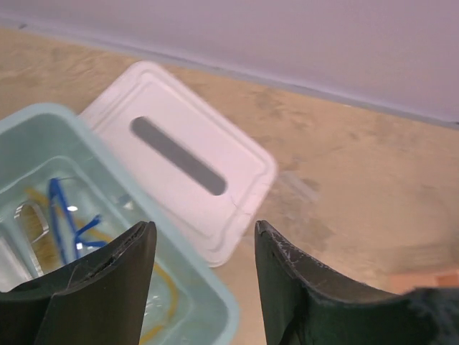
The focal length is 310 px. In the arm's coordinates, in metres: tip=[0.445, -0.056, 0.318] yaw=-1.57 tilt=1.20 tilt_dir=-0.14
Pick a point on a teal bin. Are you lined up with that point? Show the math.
Teal bin: pixel (39, 146)
Spot straight below the gripper: (135, 265)
Error right in the image ≈ -0.123 m
Error up in the image ≈ 0.114 m
Image right, in the arm's axes = (cos(yaw), sin(yaw)) = (cos(-1.57), sin(-1.57)) = (0.001, -1.000)
Image up, in the arm's axes = (-sin(yaw), cos(yaw)) = (1.000, 0.001)
Move = error right × image right + error up × image up = -0.123 × (0.001, -1.000) + 0.114 × (1.000, 0.001) = (0.114, 0.123) m
New position = tip + move = (0.445, -0.056) + (0.114, 0.123) = (0.559, 0.067) m
Length of the move = √(0.114² + 0.123²) = 0.168 m
Lined up (within 0.02 m)? 0.168 ≥ 0.02, so no
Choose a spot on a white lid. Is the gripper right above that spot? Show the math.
White lid: pixel (168, 136)
Spot straight below the gripper: (135, 265)
Error right in the image ≈ 0.028 m
Error up in the image ≈ 0.186 m
Image right, in the arm's axes = (cos(yaw), sin(yaw)) = (cos(-1.57), sin(-1.57)) = (0.001, -1.000)
Image up, in the arm's axes = (-sin(yaw), cos(yaw)) = (1.000, 0.001)
Move = error right × image right + error up × image up = 0.028 × (0.001, -1.000) + 0.186 × (1.000, 0.001) = (0.186, -0.028) m
New position = tip + move = (0.445, -0.056) + (0.186, -0.028) = (0.631, -0.084) m
Length of the move = √(0.186² + (-0.028)²) = 0.188 m
Lined up (within 0.02 m)? 0.188 ≥ 0.02, so no
